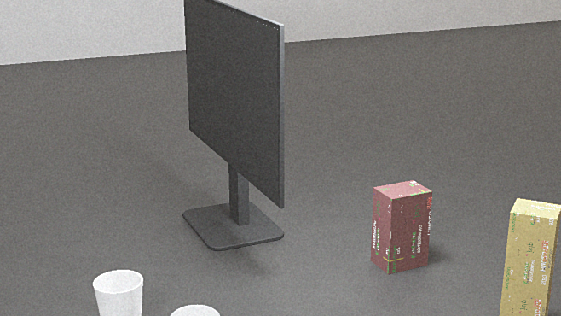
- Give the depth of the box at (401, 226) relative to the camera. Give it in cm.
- around 148 centimetres
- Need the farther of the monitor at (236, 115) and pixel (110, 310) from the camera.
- the monitor at (236, 115)
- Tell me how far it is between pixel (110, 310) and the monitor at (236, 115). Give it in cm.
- around 51 centimetres
